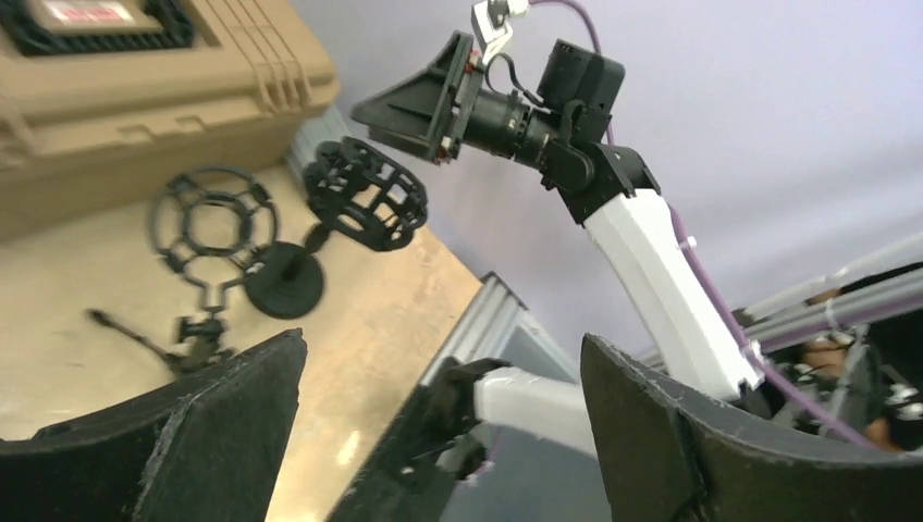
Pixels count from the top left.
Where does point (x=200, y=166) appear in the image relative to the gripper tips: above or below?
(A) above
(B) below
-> A
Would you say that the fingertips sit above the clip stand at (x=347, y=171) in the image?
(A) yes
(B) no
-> B
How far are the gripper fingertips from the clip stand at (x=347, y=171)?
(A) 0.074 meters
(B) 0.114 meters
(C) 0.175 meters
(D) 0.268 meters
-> D
